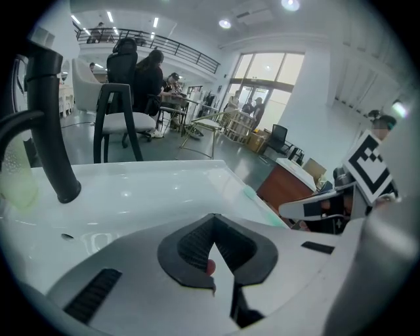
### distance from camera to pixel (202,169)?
23.6 centimetres from the camera.

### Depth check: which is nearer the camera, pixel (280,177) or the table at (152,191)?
Going with the table at (152,191).

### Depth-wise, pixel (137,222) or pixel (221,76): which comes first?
Pixel (137,222) is nearer the lens.

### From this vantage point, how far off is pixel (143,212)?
10.9 centimetres from the camera.

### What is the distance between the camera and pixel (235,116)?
Looks like 282.4 centimetres.

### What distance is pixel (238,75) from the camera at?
Looks like 390.4 centimetres.

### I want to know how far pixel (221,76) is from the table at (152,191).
About 647.3 centimetres apart.

